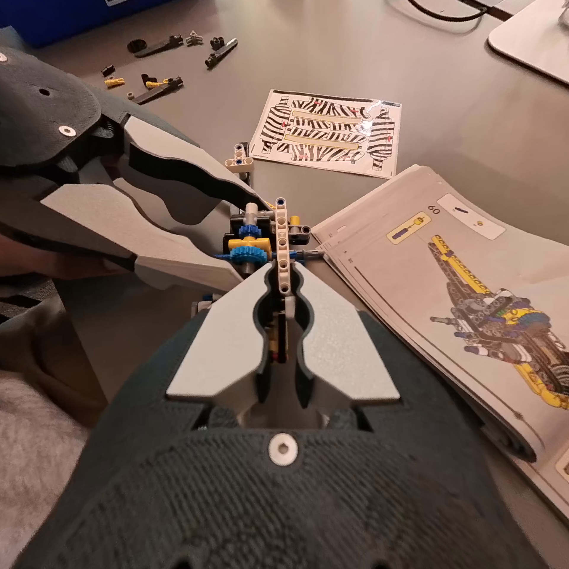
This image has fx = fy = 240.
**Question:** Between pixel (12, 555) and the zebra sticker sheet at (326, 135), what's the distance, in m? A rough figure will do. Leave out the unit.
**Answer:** 0.36

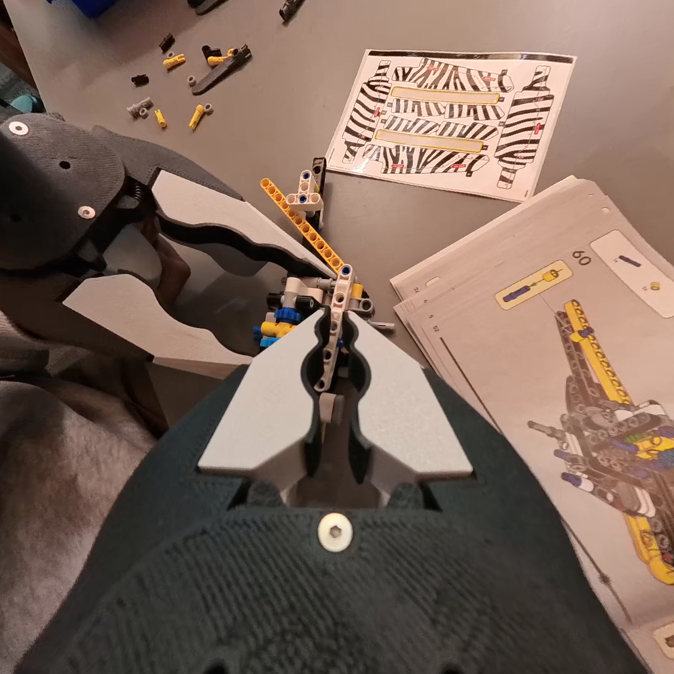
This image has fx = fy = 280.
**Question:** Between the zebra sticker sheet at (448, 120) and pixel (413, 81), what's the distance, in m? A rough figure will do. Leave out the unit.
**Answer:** 0.04

